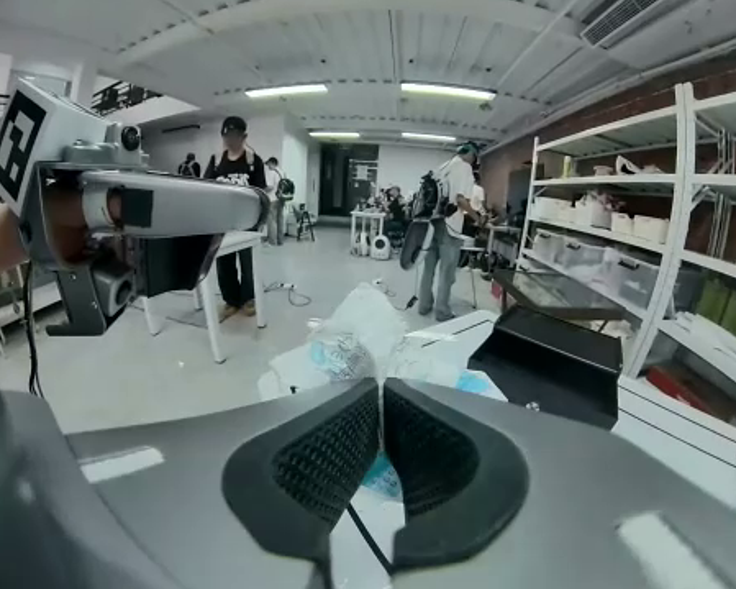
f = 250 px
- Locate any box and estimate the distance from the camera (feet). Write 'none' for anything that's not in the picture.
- (563, 361), 1.3 feet
